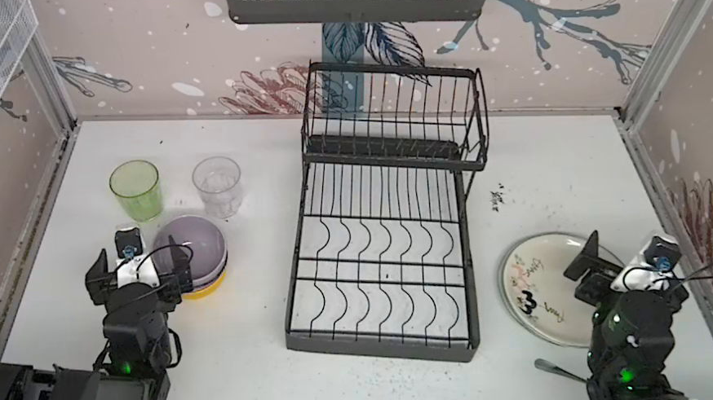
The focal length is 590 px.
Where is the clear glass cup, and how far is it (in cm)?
(217, 181), 109.1 cm
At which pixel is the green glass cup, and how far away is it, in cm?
(135, 184), 101.9 cm
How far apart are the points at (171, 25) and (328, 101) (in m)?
0.353
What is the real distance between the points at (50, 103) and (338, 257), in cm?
67.6
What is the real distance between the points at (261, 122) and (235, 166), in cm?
24.3
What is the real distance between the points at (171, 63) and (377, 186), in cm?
48.1
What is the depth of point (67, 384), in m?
0.487
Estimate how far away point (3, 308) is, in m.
1.021
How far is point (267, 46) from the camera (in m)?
1.152
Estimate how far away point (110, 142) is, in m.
1.208
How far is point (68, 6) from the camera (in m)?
1.084
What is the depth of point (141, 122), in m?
1.244
